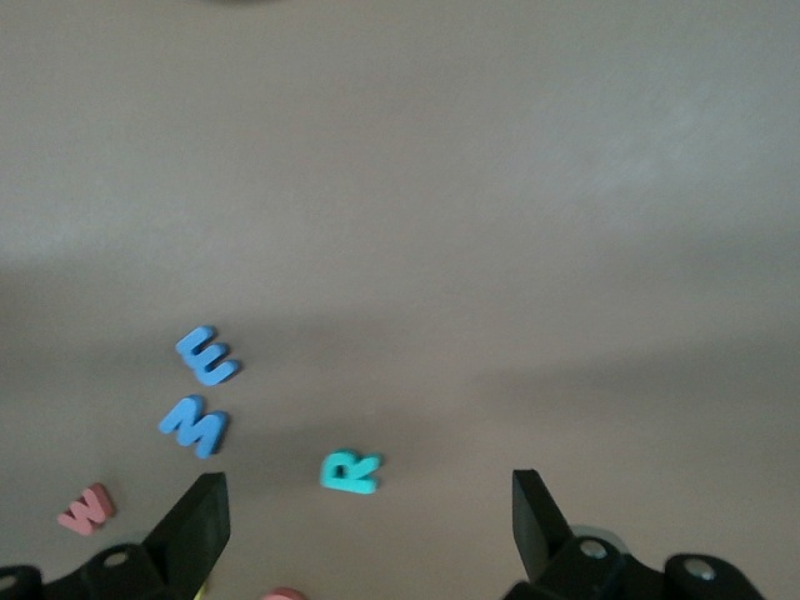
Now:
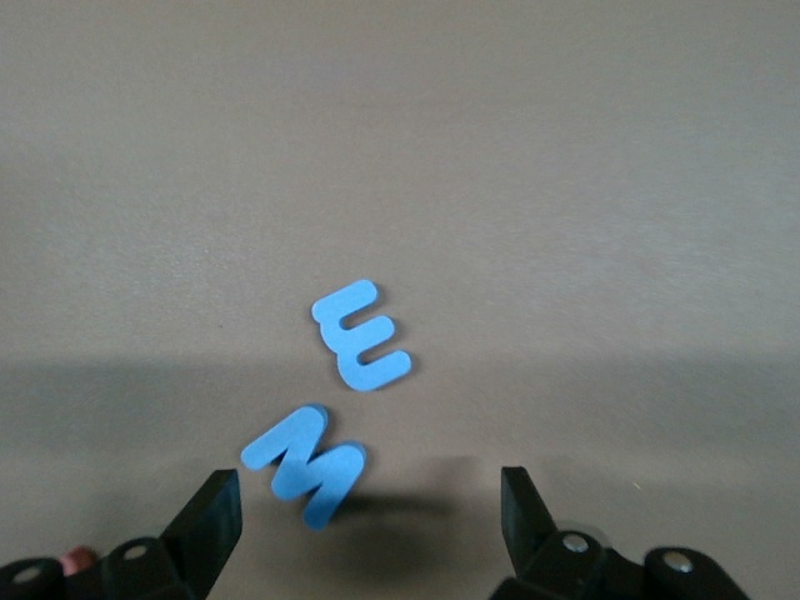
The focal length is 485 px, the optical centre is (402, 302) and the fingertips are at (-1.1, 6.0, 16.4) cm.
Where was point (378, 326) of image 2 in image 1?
[213, 350]
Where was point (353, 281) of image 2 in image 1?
[193, 329]
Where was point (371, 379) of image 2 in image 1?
[215, 378]
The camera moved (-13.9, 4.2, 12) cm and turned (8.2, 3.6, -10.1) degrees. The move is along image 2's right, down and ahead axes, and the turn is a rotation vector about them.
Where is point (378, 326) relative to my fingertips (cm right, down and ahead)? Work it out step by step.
In image 1: (213, 350)
Lens distortion: small
With the camera's turn undone = (213, 350) rotated by (-8.2, -3.6, 10.1) degrees = (161, 385)
Shift in x = 161 - 378 = -217 px
Pixels from centre = 161 - 402 = -241 px
Depth = (focal length * move right - pixels from centre * move ahead) / shift = (485 * (-13.9) - (-241) * 12) / (-217) = (-6741.5 - (-2892)) / (-217) = -3849.5 / (-217) = 17.7 cm
Right of the camera = (x - centre x) * depth / focal length = (378 - 402) * 17.7 / 485 = -0.9 cm
Down from the camera = (y - centre y) * depth / focal length = (326 - 302) * 17.7 / 485 = 0.9 cm
From the fingertips = (right, down, depth) - fingertips = (-0.9, 0.9, 17.7) - (-1.1, 6.0, 16.4) = (0.2, -5.1, 1.3) cm
If I closed now, would that point be between the fingertips? no
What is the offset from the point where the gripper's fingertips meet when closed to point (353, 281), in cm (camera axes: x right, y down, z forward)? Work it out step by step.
In image 1: (193, 329)
Lens distortion: small
With the camera's turn undone = (193, 329) rotated by (-8.2, -3.6, 10.1) degrees = (145, 359)
Shift in x = 145 - 353 = -208 px
Pixels from centre = 145 - 402 = -257 px
Depth = (focal length * move right - pixels from centre * move ahead) / shift = (485 * (-13.9) - (-257) * 12) / (-208) = (-6741.5 - (-3084)) / (-208) = -3657.5 / (-208) = 17.6 cm
Right of the camera = (x - centre x) * depth / focal length = (353 - 402) * 17.6 / 485 = -1.8 cm
Down from the camera = (y - centre y) * depth / focal length = (281 - 302) * 17.6 / 485 = -0.8 cm
From the fingertips = (right, down, depth) - fingertips = (-1.8, -0.8, 17.6) - (-1.1, 6.0, 16.4) = (-0.7, -6.8, 1.2) cm
If I closed now, would that point be between the fingertips? no
